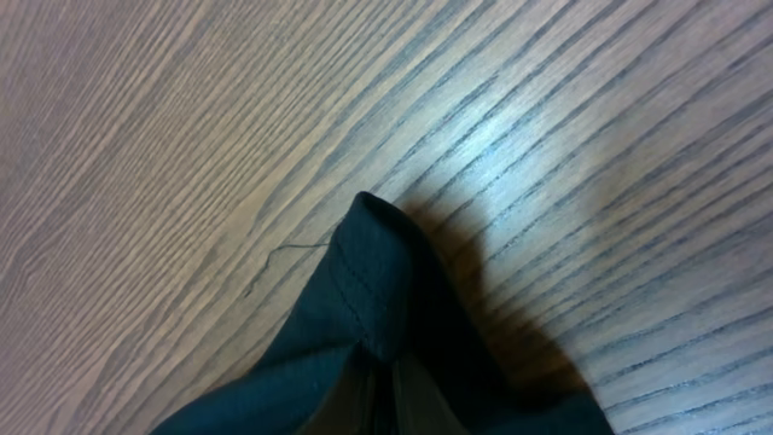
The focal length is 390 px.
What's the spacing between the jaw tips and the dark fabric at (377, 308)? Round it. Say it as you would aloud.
five centimetres

